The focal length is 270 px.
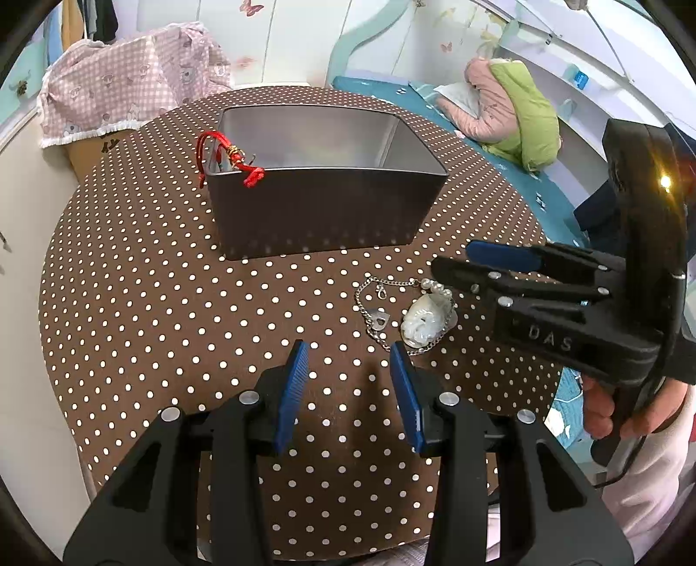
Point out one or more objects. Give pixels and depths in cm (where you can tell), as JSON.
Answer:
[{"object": "pendant", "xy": [419, 322], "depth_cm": 15.8}, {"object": "chain", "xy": [367, 315]}, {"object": "desk", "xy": [130, 304], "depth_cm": 13.0}, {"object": "cord", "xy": [226, 156]}, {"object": "box", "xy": [322, 218], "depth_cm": 15.6}]

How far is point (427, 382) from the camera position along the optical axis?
0.282ft

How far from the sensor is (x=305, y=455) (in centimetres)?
11.2

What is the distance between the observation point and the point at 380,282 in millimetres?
179

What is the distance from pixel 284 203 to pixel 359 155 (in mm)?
122

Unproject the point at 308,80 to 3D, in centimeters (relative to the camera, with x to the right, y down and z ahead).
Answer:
(-23.3, -117.6, 123.5)

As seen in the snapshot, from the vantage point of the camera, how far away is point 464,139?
1093mm

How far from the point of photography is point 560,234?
2.831 feet

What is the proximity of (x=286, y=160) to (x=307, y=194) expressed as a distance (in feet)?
0.322

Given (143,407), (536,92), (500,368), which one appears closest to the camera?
(143,407)

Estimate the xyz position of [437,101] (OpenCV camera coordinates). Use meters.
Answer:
(0.514, -1.033, 1.224)

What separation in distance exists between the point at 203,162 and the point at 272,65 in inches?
55.74

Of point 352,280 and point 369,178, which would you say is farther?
point 352,280

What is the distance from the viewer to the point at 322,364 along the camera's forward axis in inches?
5.55

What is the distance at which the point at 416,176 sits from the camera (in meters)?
0.144

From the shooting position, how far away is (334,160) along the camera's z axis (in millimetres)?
223

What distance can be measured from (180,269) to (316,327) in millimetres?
98
